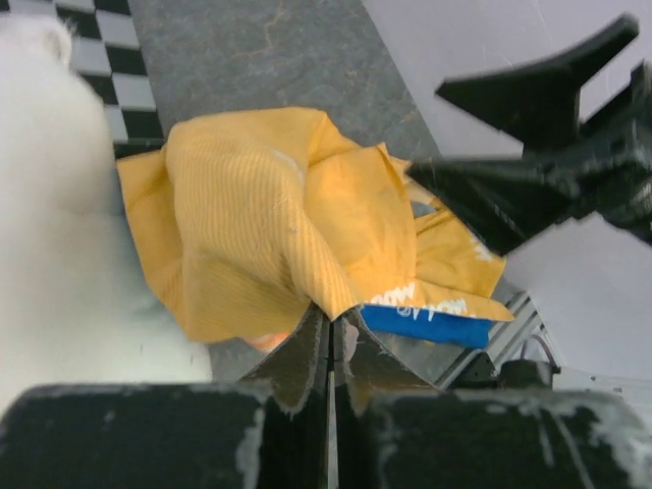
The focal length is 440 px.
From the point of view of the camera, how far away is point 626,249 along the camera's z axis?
693 millimetres

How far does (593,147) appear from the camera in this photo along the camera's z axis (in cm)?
20.8

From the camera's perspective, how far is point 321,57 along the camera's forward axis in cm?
69.0

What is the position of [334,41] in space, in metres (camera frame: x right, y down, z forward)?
(0.014, -0.335, 0.723)

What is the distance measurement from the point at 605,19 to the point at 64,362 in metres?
0.758

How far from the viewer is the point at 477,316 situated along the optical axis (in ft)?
2.093

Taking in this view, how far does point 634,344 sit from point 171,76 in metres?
0.828

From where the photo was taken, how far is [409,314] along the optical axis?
23.68 inches

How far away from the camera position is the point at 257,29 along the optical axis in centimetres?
62.5

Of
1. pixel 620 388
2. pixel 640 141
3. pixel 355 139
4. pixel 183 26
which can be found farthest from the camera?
pixel 355 139

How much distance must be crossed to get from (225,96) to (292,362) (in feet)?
1.723

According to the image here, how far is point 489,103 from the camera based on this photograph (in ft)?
1.016

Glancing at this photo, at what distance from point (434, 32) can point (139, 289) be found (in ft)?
2.330

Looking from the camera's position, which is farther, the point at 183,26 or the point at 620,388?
the point at 183,26

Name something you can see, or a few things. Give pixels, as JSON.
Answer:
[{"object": "pillowcase", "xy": [267, 225]}]

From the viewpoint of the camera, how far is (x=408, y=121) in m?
0.778

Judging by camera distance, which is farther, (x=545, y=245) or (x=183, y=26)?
(x=545, y=245)

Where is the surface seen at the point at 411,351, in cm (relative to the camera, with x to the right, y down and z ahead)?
(11.8, 14.9, 60.5)
